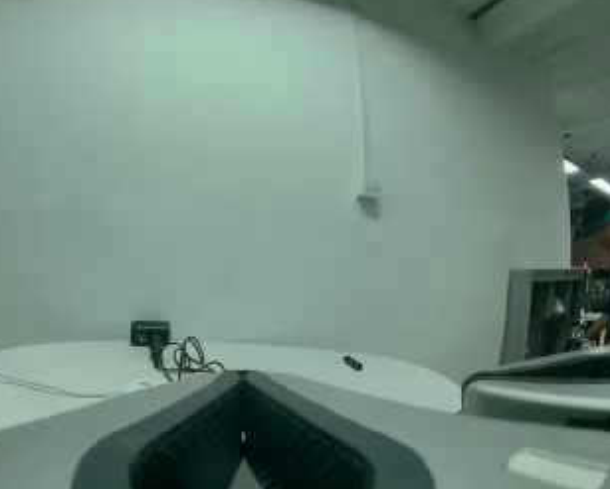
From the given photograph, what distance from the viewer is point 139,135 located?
0.828 meters

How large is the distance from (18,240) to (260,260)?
32.06 inches

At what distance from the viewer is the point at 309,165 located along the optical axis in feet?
3.437

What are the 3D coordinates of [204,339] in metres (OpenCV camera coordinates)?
(-0.318, 0.318, 0.919)

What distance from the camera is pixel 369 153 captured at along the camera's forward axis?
1.140 metres

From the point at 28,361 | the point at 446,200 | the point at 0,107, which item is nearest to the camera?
the point at 28,361

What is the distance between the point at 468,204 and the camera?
1347 millimetres

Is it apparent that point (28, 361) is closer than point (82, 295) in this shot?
Yes

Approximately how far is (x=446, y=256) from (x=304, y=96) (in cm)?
89.6

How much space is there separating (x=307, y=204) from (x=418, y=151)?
574mm

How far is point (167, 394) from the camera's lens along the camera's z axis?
8.6 cm

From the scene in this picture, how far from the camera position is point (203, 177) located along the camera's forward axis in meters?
0.909

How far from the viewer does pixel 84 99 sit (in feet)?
2.459

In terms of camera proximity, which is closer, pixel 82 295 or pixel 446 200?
pixel 82 295

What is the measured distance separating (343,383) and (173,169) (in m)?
0.798

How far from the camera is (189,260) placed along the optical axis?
0.897 metres

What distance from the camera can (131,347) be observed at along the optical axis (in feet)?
2.482

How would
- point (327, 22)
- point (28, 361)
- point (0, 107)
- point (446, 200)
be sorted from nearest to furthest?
point (28, 361) < point (0, 107) < point (327, 22) < point (446, 200)

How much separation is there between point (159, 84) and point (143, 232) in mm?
518

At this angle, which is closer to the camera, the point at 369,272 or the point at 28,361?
the point at 28,361

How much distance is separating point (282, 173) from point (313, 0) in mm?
807

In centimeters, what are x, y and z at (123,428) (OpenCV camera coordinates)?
(-4.3, 4.8, 6.0)

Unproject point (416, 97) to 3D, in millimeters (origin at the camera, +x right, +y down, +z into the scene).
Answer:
(518, -639, 1244)
